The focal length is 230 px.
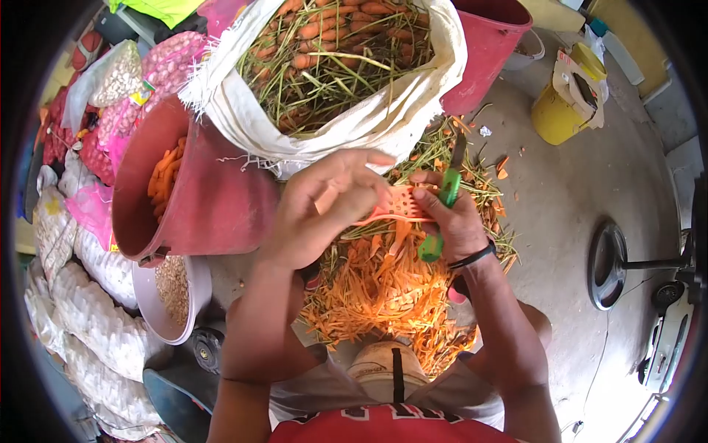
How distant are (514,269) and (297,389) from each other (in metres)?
0.838

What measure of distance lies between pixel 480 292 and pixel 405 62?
1.343 feet

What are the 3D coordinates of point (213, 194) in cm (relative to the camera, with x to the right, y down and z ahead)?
(-34.2, -7.5, 43.3)

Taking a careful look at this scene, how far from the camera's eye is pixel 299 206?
17.6 cm

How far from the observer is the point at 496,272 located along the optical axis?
23.9cm

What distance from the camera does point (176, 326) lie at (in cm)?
69.3

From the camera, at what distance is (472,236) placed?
23.8 cm

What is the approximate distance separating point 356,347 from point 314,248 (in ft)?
2.381

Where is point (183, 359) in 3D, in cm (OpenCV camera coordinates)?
(-75.5, 55.1, 60.3)

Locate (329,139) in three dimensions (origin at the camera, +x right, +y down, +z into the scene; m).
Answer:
(-0.047, -0.123, 0.298)

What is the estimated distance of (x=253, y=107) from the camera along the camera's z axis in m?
0.291

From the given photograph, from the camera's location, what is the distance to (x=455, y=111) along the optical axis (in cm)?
80.8

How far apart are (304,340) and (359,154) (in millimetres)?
803

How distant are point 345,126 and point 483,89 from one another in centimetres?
70.2

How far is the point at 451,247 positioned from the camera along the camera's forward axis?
25.9 cm

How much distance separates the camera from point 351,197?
163 mm

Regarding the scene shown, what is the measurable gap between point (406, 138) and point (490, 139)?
61.6 cm

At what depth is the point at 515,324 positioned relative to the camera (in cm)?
22.2
